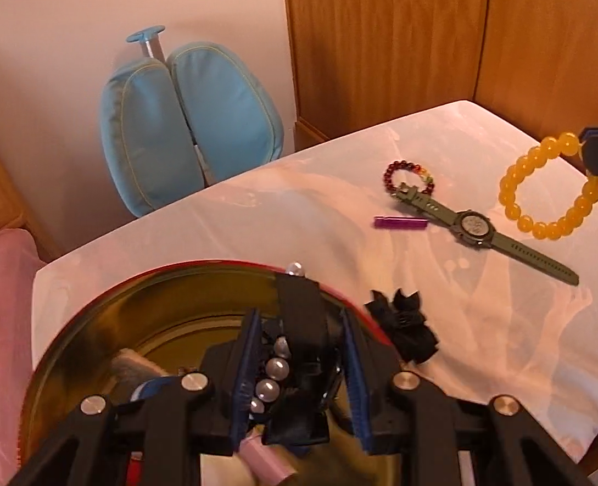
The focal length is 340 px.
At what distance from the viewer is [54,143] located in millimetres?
845

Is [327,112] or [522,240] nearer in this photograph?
[522,240]

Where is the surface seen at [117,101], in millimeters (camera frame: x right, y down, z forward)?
(-389, -300, 598)

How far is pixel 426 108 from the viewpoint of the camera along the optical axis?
2.251 feet

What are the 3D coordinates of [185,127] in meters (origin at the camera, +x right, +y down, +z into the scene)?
(-0.267, -0.271, 0.731)

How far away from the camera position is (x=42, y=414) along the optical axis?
0.560ft

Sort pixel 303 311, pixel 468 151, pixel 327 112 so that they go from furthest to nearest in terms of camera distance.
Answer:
1. pixel 327 112
2. pixel 468 151
3. pixel 303 311

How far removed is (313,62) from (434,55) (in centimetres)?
52.0

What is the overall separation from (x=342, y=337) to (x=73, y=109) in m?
1.107

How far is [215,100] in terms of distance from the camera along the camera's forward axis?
2.383 feet

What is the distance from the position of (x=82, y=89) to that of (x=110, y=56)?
132 millimetres

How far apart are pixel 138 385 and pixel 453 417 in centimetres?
23.0

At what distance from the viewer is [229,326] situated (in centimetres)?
28.9

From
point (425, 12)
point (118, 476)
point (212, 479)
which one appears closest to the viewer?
point (118, 476)

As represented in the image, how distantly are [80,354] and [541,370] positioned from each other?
0.388 m

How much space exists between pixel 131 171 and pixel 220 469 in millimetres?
666

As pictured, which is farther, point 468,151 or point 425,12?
point 425,12

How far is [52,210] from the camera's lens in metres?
0.975

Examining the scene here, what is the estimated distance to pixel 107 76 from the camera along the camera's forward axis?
81.9cm

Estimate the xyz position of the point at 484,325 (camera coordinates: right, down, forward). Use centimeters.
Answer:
(16.8, 7.6, 26.6)

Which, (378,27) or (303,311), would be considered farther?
(378,27)

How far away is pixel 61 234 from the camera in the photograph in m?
1.046

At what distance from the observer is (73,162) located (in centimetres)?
92.5
